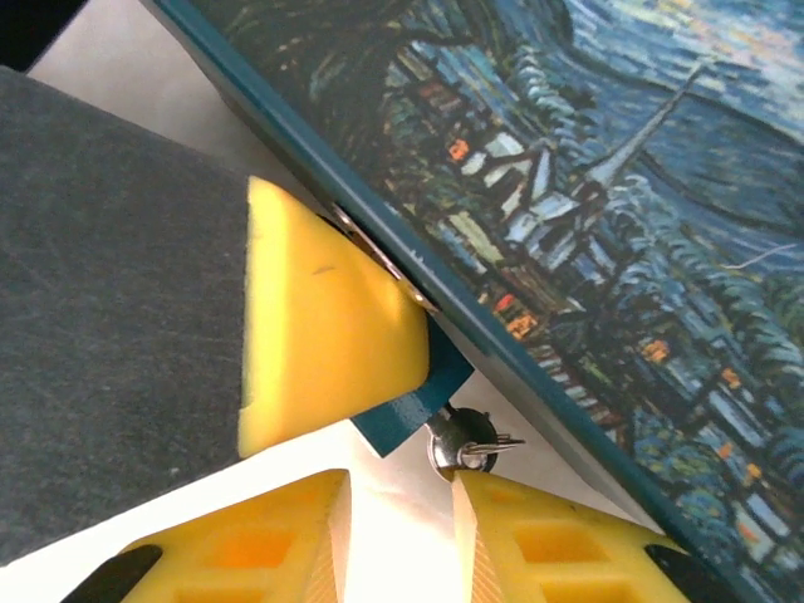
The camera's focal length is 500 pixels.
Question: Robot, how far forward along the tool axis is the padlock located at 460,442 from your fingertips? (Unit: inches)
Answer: 0.9

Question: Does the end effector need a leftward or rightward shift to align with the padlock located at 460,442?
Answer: right

